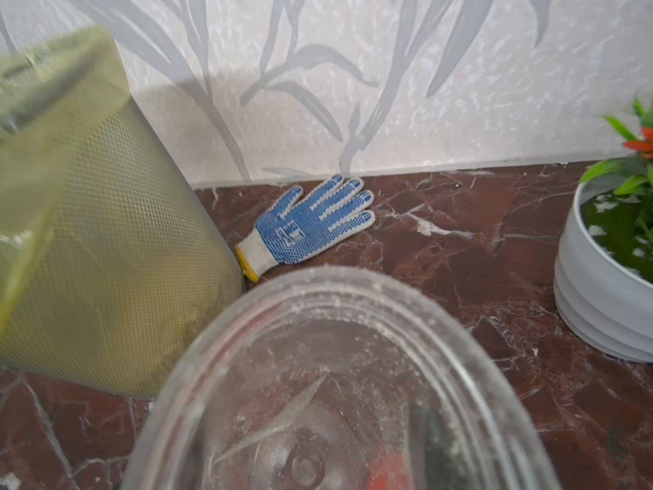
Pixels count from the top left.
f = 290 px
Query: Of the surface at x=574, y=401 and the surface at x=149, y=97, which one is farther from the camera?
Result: surface at x=149, y=97
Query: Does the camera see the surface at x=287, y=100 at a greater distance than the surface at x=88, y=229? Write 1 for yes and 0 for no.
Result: 1
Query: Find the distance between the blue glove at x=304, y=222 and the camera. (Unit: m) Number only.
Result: 0.437
